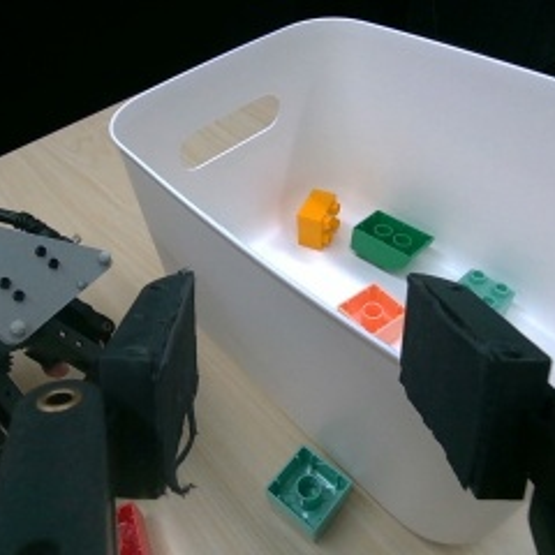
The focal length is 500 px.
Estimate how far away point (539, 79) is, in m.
0.250
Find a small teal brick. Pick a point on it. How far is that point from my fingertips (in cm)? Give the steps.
Where the fingertips would meet: pixel (297, 306), depth ≈ 11.2 cm
Small teal brick: pixel (308, 491), depth ≈ 26.0 cm
Ahead = object depth − fingertip depth = 26.0 − 11.2 = 14.8 cm
Right of the fingertips ≈ 1.7 cm
Down from the fingertips ≈ 10.5 cm
Distance = √(ahead² + right² + down²) = √(14.8² + 1.7² + 10.5²) = 18.2 cm
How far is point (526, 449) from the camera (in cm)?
6.9
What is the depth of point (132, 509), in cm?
25.2
